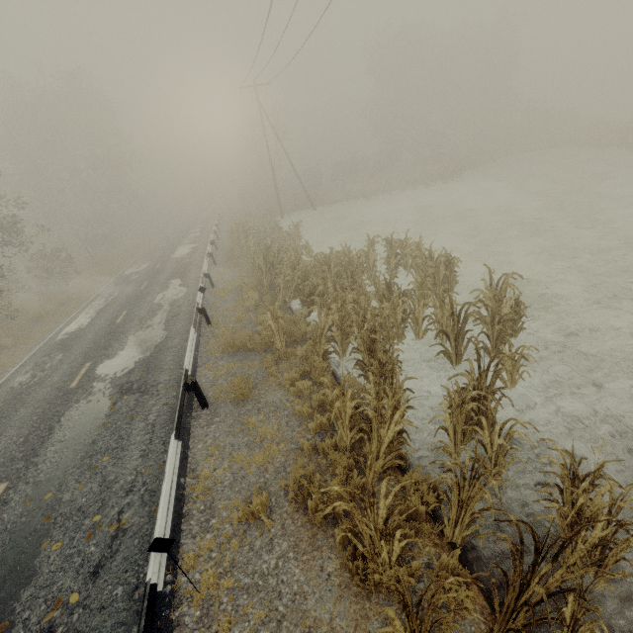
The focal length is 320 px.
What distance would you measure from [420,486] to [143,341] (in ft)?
35.7

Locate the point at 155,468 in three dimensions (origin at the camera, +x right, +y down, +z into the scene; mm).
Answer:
(-3206, 3028, 6312)

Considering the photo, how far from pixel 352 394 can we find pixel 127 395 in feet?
21.0

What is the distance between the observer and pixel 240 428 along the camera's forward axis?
6969 mm

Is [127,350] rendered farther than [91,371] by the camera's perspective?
Yes

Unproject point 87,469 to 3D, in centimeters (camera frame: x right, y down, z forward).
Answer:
(-478, 319, 661)

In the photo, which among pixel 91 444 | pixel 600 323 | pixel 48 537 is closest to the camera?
pixel 48 537

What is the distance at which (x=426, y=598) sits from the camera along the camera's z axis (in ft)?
12.3

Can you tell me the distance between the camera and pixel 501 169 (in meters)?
31.7

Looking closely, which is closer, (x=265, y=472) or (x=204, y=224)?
(x=265, y=472)

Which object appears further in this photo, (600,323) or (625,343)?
(600,323)

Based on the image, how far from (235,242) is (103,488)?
19.1 metres

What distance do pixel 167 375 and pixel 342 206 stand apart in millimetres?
28660

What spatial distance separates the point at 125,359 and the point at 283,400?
6.65 metres

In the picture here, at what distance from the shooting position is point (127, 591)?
4.41 metres

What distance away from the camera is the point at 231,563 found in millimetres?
4613

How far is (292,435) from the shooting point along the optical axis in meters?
6.52

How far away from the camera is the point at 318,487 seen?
534cm

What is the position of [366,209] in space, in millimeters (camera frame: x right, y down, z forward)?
(4673, -10039, 29609)

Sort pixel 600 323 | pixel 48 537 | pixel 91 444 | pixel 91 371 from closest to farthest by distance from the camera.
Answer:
1. pixel 48 537
2. pixel 91 444
3. pixel 600 323
4. pixel 91 371

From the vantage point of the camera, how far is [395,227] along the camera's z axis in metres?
21.8
